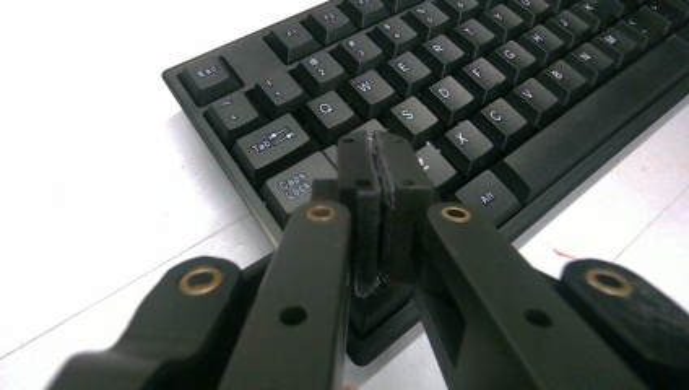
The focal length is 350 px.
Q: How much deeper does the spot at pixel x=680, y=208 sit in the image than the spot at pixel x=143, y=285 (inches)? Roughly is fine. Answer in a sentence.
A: The depth gap between the spot at pixel x=143, y=285 and the farther spot at pixel x=680, y=208 is 1 inch.
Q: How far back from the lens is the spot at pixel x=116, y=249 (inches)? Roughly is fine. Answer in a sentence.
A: Along the camera's viewing axis, the spot at pixel x=116, y=249 is 5 inches out.
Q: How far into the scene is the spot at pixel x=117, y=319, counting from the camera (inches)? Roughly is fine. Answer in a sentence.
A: The spot at pixel x=117, y=319 is at a depth of 4 inches.
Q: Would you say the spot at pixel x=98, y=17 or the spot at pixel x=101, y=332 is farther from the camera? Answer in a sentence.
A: From the camera's viewpoint, the farther of the spot at pixel x=98, y=17 and the spot at pixel x=101, y=332 is the spot at pixel x=98, y=17.
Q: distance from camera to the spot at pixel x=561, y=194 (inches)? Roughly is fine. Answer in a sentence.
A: The distance from the camera to the spot at pixel x=561, y=194 is 5 inches.
